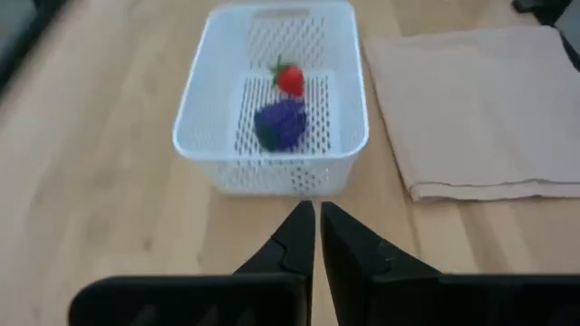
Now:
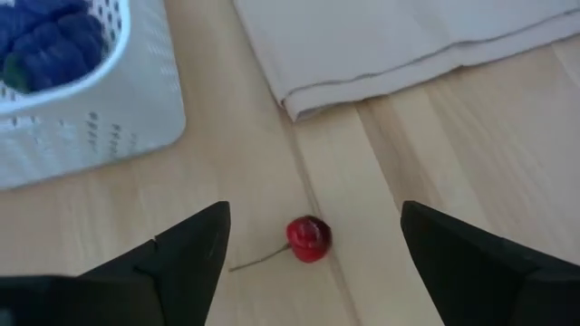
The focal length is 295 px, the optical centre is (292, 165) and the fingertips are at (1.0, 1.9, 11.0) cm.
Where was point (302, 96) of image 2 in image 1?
[425, 187]
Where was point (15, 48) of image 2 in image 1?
[281, 126]
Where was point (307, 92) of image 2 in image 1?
[428, 186]
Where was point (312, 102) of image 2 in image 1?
[430, 193]
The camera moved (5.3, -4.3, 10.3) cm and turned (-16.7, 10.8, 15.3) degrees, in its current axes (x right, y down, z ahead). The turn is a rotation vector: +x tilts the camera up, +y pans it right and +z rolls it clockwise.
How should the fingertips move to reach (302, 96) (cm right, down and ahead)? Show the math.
In image 1: (425, 187)
Lens distortion: small
Corrected for the turn = (425, 187) rotated by (16.7, -10.8, -15.3) degrees = (356, 74)
Parallax in x = 356 - 302 = 54 px
Pixels from centre = 356 - 292 = 64 px
Depth = (focal length * move right - pixels from centre * move ahead) / parallax = (295 * 5.3 - 64 * 10.3) / 54 = (1563.5 - 659.2) / 54 = 904.3 / 54 = 16.7 cm
Right of the camera = (x - centre x) * depth / focal length = (302 - 292) * 16.7 / 295 = 0.6 cm
Down from the camera = (y - centre y) * depth / focal length = (96 - 165) * 16.7 / 295 = -3.9 cm
Offset = (right, down, depth) - fingertips = (0.6, -3.9, 16.7) - (1.0, 1.9, 11.0) = (-0.4, -5.8, 5.7) cm
Between the fingers? no
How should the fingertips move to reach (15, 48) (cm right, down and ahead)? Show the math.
In image 1: (281, 126)
Lens distortion: small
Corrected for the turn = (281, 126) rotated by (16.7, -10.8, -15.3) degrees = (197, 43)
Parallax in x = 197 - 15 = 182 px
Pixels from centre = 197 - 292 = -95 px
Depth = (focal length * move right - pixels from centre * move ahead) / parallax = (295 * 5.3 - (-95) * 10.3) / 182 = (1563.5 - (-978.5)) / 182 = 2542 / 182 = 14.0 cm
Right of the camera ~ -13.3 cm
Down from the camera ~ -5.6 cm
Offset = (right, down, depth) - fingertips = (-13.3, -5.6, 14.0) - (1.0, 1.9, 11.0) = (-14.3, -7.5, 3.0) cm
Between the fingers? no
